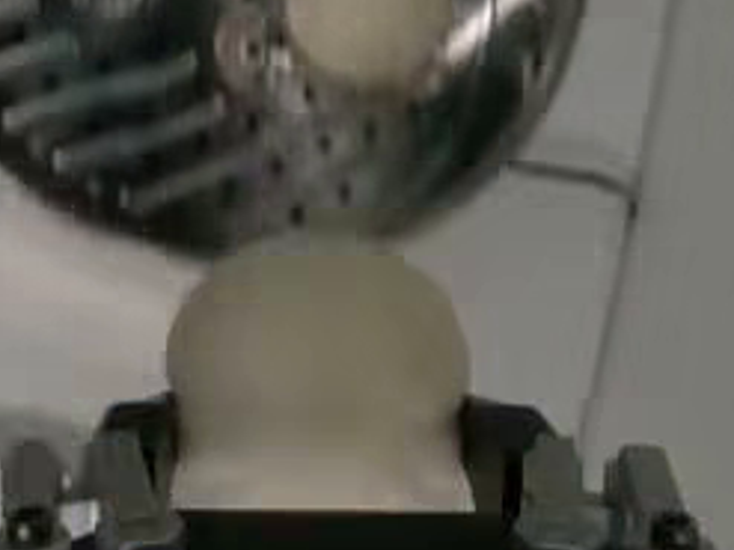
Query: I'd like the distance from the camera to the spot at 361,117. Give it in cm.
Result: 42.7 centimeters
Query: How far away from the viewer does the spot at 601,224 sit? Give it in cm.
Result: 65.8 centimeters
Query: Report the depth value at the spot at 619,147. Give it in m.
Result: 0.666 meters
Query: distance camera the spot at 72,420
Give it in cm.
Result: 52.4 centimeters
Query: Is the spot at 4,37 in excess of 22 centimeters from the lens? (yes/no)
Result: yes
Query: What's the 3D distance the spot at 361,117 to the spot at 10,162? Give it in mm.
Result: 153 millimeters
